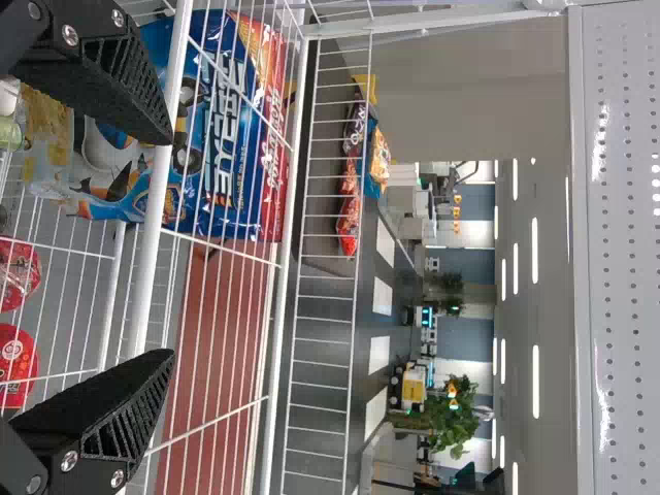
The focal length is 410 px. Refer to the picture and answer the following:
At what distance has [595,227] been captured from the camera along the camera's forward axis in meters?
0.44

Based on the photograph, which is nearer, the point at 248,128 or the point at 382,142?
the point at 248,128

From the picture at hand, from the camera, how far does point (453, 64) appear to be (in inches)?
64.99

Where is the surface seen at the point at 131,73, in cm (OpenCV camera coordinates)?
(-6.5, -5.5, 13.0)

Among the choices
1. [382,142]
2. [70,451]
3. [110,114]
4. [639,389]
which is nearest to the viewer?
[70,451]

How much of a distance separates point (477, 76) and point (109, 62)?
1.74 metres

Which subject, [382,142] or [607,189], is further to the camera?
[382,142]

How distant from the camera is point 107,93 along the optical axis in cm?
12.5

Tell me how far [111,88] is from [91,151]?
1.302 ft

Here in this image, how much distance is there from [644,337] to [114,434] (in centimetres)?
47.7

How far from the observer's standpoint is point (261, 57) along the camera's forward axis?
1.641ft

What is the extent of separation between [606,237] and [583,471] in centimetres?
24.1

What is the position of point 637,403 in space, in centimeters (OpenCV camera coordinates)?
(30.0, 15.8, 39.8)

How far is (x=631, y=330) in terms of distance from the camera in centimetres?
41.1

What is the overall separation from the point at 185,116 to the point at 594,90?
0.47m

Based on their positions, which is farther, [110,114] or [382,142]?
[382,142]

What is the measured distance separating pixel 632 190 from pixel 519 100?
4.789 feet

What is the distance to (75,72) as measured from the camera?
11.3cm

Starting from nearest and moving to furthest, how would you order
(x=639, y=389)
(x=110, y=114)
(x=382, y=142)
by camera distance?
(x=110, y=114), (x=639, y=389), (x=382, y=142)

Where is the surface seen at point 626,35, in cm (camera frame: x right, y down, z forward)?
(33.8, -24.4, 46.7)

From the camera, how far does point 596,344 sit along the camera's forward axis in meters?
0.42

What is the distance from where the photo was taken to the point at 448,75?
5.429 ft

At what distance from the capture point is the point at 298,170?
3.777 ft
